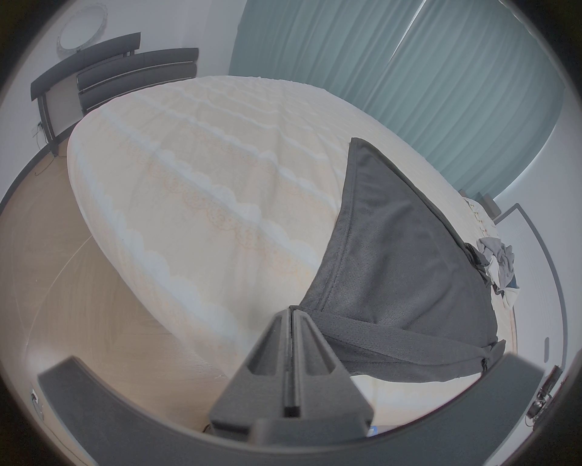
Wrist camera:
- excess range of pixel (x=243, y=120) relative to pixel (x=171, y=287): 12.6 cm.
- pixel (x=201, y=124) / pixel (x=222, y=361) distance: 26.5 cm.
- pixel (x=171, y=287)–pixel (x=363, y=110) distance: 173.0 cm.
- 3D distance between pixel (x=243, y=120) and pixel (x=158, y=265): 23.4 cm.
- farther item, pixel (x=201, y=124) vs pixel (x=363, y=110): Pixel (x=363, y=110).
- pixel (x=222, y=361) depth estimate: 8.2 cm.
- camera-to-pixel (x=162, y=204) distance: 10.4 cm.
